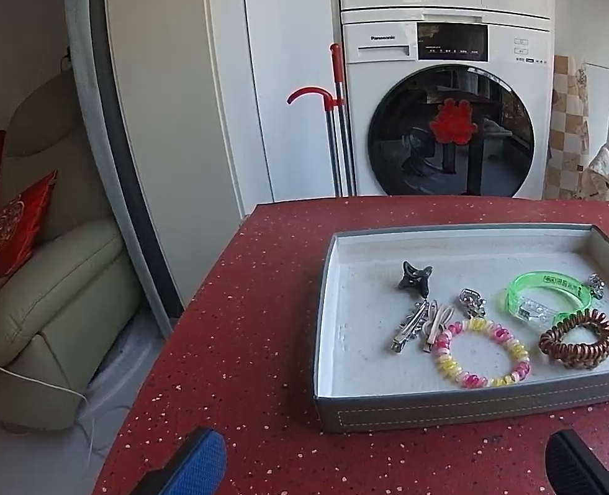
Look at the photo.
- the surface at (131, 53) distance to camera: 75.8 cm
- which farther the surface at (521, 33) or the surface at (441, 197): the surface at (521, 33)
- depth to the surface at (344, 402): 20.4 cm
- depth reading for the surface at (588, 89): 99.3 cm
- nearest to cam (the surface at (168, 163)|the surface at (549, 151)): the surface at (168, 163)
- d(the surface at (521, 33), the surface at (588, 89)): 41.0 cm
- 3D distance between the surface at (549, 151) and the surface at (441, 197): 82.1 cm
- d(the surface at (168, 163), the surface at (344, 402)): 83.0 cm
